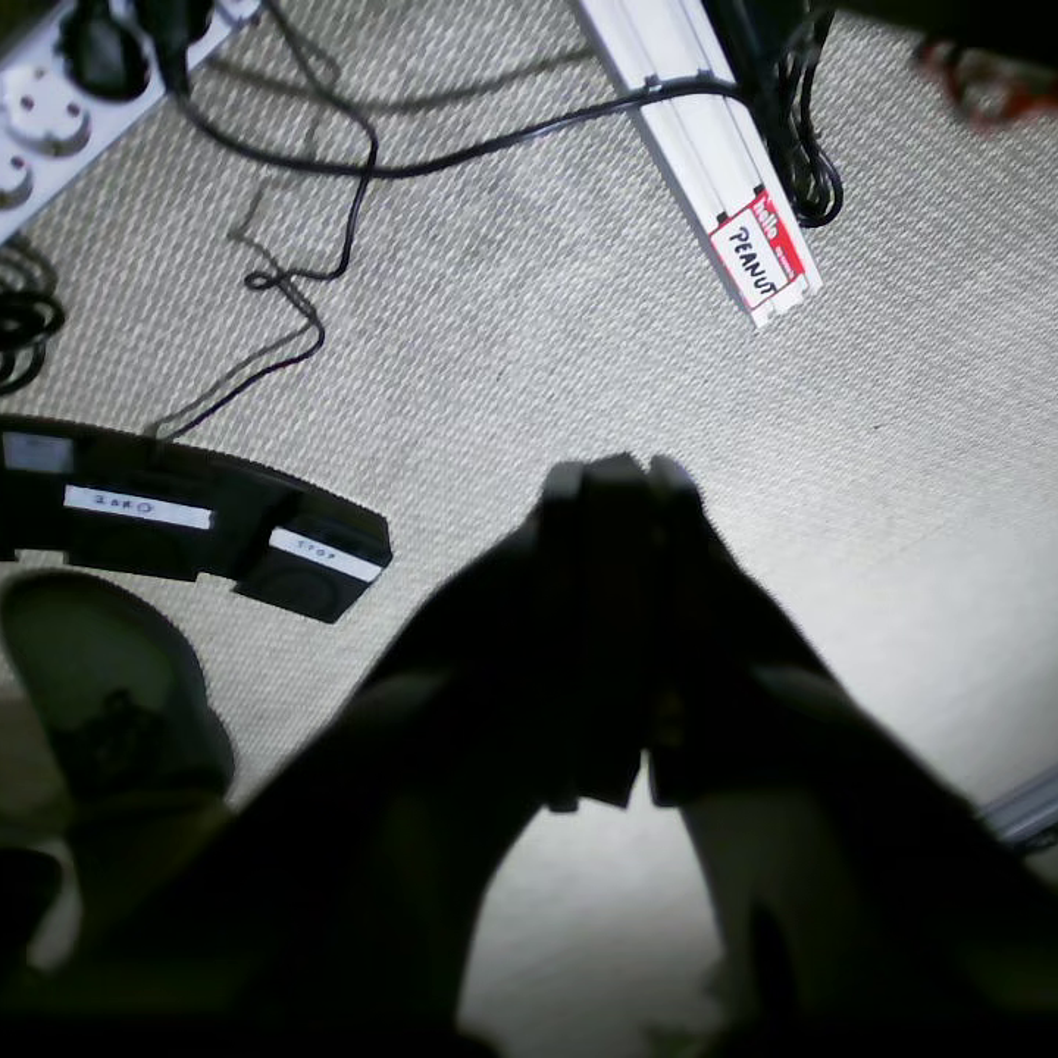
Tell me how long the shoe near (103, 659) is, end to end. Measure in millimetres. It measures roughly 237 millimetres.
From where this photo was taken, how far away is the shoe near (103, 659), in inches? 29.0 inches or so.
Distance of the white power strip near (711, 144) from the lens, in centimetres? 57.6 centimetres, roughly.
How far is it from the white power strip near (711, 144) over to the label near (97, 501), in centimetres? Estimated: 55.5 centimetres.
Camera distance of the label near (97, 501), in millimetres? The depth is 644 millimetres.
